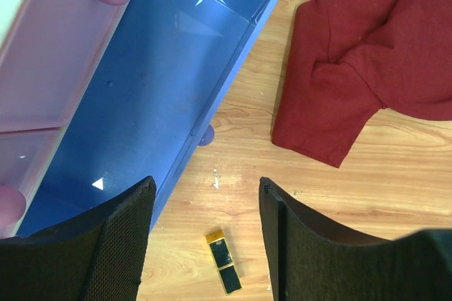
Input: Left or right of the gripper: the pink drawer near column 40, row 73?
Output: Left.
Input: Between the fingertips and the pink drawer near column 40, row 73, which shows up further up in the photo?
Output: The pink drawer near column 40, row 73.
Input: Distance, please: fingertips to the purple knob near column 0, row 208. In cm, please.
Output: ~9.5 cm.
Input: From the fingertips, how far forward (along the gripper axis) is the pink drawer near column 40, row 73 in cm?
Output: ~1.2 cm.
